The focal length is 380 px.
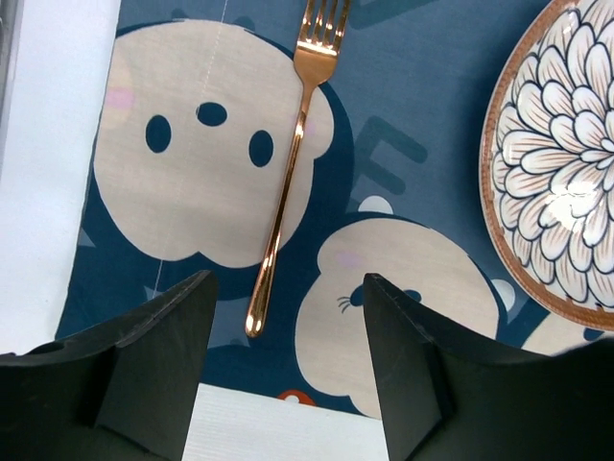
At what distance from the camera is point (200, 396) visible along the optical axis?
24.0cm

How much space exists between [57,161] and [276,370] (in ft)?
0.583

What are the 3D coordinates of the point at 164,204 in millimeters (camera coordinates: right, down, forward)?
(-79, -19, 214)

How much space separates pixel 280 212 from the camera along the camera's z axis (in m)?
0.218

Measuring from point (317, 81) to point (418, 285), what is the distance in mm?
136

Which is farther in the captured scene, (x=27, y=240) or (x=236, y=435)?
(x=236, y=435)

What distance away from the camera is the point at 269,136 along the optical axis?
210mm

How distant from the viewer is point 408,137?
216 millimetres

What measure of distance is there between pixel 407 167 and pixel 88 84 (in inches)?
7.16

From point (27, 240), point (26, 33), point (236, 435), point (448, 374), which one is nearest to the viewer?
point (448, 374)

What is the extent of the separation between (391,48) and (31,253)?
236 millimetres

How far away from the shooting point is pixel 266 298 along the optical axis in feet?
0.750

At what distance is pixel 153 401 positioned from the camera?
89 mm

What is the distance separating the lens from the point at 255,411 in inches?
9.64

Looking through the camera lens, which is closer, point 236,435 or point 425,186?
point 425,186

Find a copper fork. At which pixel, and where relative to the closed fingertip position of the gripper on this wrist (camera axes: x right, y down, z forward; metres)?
(287, 182), offset (-0.004, -0.048, 0.066)

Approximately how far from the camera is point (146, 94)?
20.1 cm

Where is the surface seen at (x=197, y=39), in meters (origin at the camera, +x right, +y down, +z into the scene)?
(-0.056, -0.105, 0.198)
